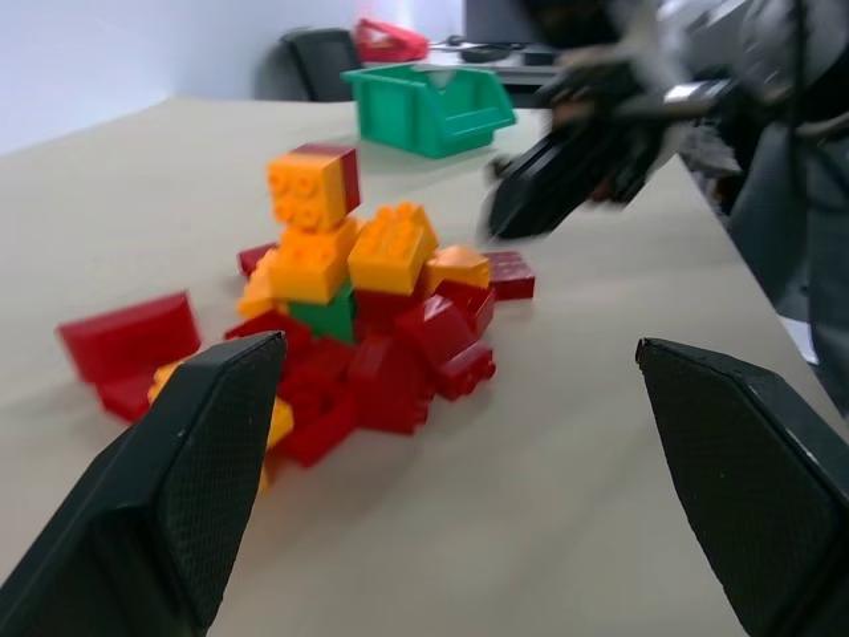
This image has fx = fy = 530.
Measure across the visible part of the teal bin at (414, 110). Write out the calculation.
Real size ~ 18.3 cm
Endpoints: (358, 110), (512, 110)
Size in pixels = 512 - 358 = 154 px
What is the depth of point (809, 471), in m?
0.060
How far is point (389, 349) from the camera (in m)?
0.224
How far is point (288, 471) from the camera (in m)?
0.208
